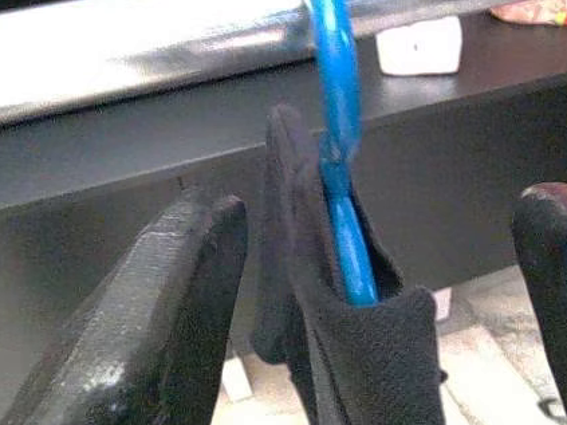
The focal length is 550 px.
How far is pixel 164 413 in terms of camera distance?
65 mm

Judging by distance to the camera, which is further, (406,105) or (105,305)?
(406,105)

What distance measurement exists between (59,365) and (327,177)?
5.9cm

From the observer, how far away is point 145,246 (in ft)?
0.251

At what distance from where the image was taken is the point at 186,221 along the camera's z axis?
3.32 inches

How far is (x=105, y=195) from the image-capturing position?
24.37 inches

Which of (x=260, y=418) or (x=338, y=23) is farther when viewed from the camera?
(x=260, y=418)

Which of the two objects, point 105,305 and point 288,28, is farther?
point 288,28

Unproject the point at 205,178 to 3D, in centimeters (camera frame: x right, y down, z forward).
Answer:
(-8.6, -3.9, 63.0)

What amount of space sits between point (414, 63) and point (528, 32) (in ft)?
0.660

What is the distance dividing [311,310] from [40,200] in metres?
0.581

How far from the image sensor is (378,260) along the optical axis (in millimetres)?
100

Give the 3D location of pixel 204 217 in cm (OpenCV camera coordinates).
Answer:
(-1.2, 0.1, 8.8)

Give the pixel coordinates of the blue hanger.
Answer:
[329, 111]

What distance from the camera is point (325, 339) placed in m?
0.078

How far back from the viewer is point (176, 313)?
0.221ft

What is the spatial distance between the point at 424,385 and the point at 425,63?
25.72 inches

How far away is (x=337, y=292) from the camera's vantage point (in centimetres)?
8.8
